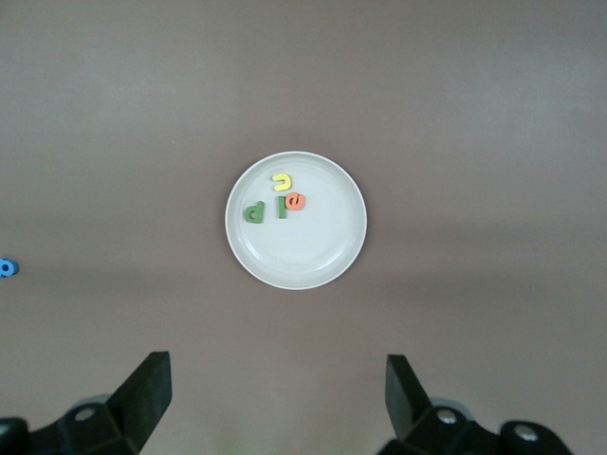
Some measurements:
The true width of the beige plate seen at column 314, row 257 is 20 cm.
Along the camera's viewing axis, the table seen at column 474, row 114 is 50 cm out.
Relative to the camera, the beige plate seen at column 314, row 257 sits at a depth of 55 cm.
